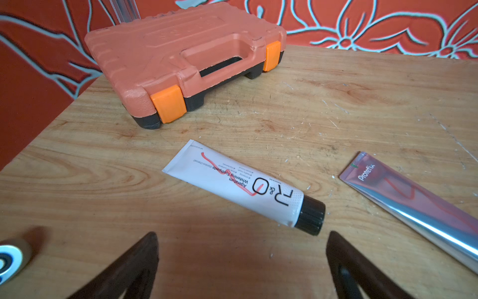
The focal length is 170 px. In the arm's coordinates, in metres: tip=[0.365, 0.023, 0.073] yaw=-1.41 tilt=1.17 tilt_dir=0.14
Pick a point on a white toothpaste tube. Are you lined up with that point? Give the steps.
White toothpaste tube: pixel (198, 165)
Where the gripper would land if lowered vertically: (238, 257)
Gap right in the image ≈ -0.043 m
Gap up in the image ≈ 0.076 m
Image right, in the arm's axes = (cos(yaw), sin(yaw)) = (cos(-1.41), sin(-1.41)) = (0.160, -0.987)
Image up, in the arm's axes = (-sin(yaw), cos(yaw)) = (0.987, 0.160)
Move = gap right × image right + gap up × image up = -0.043 × (0.160, -0.987) + 0.076 × (0.987, 0.160) = (0.068, 0.055) m
Goal = tip + move = (0.365, 0.023) + (0.068, 0.055) = (0.433, 0.078) m
Length of the move = √(0.068² + 0.055²) = 0.087 m
Lined up (within 0.02 m)? 0.087 ≥ 0.02, so no
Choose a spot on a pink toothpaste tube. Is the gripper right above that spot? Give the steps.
Pink toothpaste tube: pixel (419, 208)
Where the gripper would land if lowered vertically: (238, 257)
Gap right in the image ≈ 0.167 m
Gap up in the image ≈ 0.034 m
Image right, in the arm's axes = (cos(yaw), sin(yaw)) = (cos(-1.41), sin(-1.41)) = (0.160, -0.987)
Image up, in the arm's axes = (-sin(yaw), cos(yaw)) = (0.987, 0.160)
Move = gap right × image right + gap up × image up = 0.167 × (0.160, -0.987) + 0.034 × (0.987, 0.160) = (0.060, -0.159) m
Goal = tip + move = (0.365, 0.023) + (0.060, -0.159) = (0.425, -0.136) m
Length of the move = √(0.060² + (-0.159)²) = 0.170 m
Lined up (within 0.02 m)? 0.170 ≥ 0.02, so no
